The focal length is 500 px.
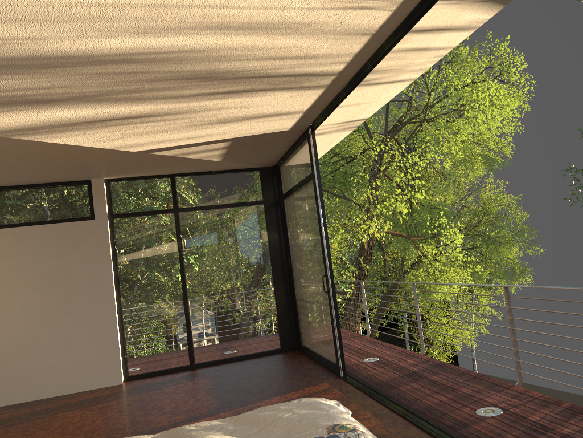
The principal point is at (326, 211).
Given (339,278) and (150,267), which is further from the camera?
(339,278)

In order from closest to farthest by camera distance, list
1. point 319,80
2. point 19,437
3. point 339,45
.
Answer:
point 339,45 < point 319,80 < point 19,437

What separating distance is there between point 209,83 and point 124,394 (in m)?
3.88

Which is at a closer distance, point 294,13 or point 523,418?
point 294,13

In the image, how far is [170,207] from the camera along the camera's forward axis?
21.2ft

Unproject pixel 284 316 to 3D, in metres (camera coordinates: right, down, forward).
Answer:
(-0.56, 1.40, 6.69)

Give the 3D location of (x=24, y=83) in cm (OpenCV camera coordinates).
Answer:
(-142, -60, 237)

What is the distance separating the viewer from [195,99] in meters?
3.28

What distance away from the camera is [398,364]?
5080 mm

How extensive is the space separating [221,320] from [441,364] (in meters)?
2.94

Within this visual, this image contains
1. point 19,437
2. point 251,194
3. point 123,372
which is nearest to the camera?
point 19,437

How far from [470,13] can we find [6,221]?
5562 mm

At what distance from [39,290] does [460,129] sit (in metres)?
9.05

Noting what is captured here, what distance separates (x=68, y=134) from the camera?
3259 millimetres

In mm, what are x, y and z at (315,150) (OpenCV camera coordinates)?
(-113, -622, 5173)

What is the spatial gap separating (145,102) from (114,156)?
1433 millimetres

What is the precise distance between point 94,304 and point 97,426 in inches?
78.6

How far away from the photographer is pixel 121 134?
11.7ft

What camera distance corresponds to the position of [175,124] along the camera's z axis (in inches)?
146

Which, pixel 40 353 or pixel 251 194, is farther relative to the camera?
pixel 251 194

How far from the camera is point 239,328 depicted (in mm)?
6512

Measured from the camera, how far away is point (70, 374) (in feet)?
19.1

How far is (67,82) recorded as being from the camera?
98.1 inches
